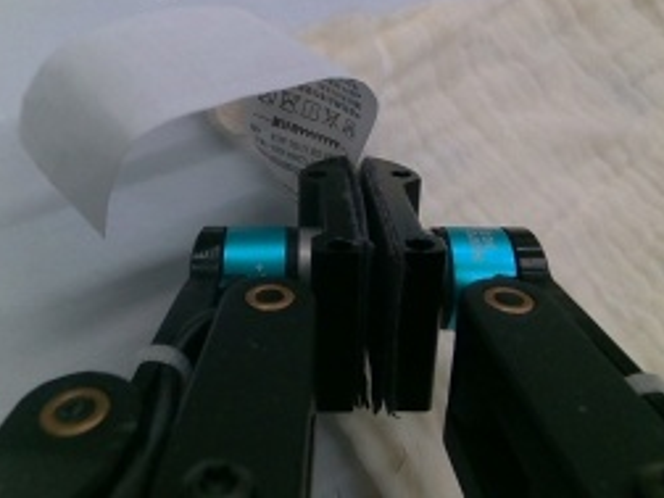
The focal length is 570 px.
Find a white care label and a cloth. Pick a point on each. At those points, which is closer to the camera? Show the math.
White care label: at (306, 122), depth ≈ 10.6 cm
Cloth: at (617, 101), depth ≈ 15.0 cm
Comparison: 10.6 < 15.0
Answer: white care label
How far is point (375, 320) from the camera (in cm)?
8.1
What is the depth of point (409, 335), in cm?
7.6
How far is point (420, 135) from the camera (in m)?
0.135
